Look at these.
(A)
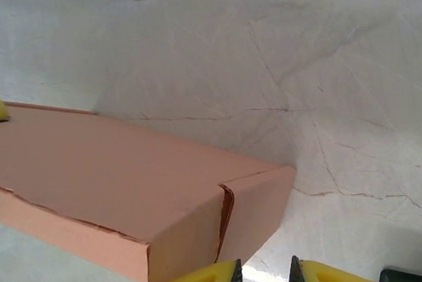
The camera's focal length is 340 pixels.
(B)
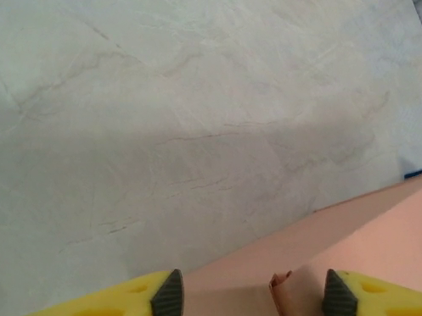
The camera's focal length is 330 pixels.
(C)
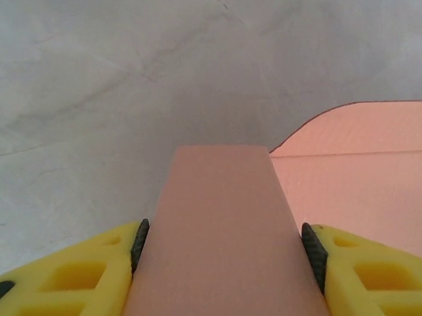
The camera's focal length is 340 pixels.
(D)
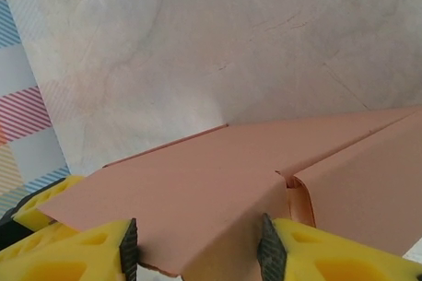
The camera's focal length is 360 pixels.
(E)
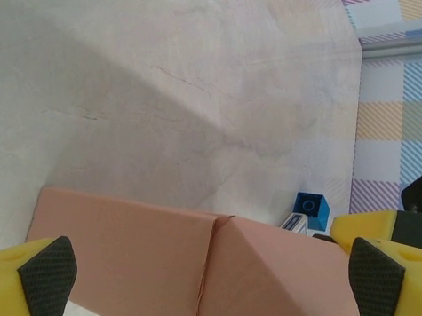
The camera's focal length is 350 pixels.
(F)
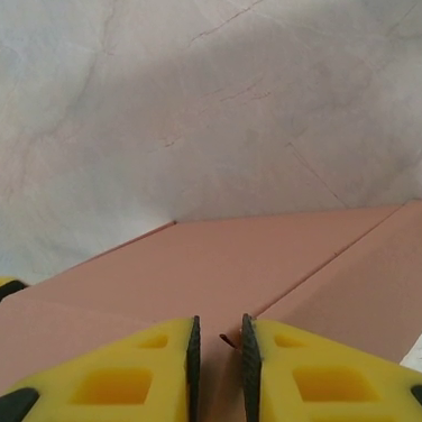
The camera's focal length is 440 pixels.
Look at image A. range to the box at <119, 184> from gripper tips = 0.049m
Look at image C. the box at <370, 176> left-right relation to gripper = right
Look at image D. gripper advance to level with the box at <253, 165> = 0.040m
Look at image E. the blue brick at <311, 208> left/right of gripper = right
